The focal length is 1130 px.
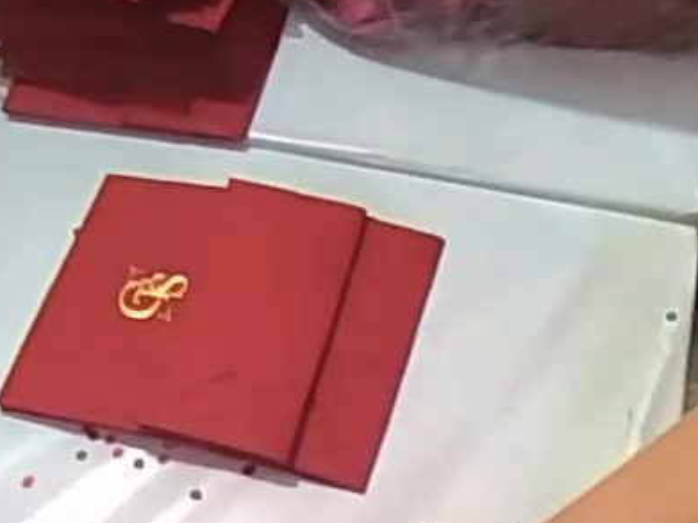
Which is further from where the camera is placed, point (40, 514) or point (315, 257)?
point (315, 257)

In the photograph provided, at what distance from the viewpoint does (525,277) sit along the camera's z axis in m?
0.542

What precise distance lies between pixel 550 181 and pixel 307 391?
0.173 metres

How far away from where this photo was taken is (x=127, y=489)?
0.482 meters

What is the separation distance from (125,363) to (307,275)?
9.5cm

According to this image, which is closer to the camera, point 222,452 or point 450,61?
point 222,452

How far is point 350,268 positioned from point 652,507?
24.4 centimetres

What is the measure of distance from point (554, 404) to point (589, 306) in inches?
2.27

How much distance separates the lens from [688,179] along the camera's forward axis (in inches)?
22.22

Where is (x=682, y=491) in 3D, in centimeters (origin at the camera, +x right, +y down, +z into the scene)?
(9.4, 6.5, 31.9)

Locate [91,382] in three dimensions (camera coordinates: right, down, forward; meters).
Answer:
(-0.116, 0.055, 0.502)

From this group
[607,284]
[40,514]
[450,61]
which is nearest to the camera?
[40,514]

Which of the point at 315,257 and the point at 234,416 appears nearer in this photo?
the point at 234,416

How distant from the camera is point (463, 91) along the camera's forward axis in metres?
0.609

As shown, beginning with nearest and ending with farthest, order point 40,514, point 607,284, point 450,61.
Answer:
point 40,514
point 607,284
point 450,61

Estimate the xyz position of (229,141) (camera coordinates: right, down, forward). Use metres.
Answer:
(-0.063, -0.063, 0.592)

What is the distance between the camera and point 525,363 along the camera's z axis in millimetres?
515

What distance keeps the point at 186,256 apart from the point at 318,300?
6.9cm

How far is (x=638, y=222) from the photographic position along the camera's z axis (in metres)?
0.558

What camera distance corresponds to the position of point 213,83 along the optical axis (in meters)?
0.629

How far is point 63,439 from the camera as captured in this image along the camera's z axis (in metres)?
0.500

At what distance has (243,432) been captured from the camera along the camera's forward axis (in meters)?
0.484

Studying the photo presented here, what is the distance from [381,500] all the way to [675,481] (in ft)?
0.574
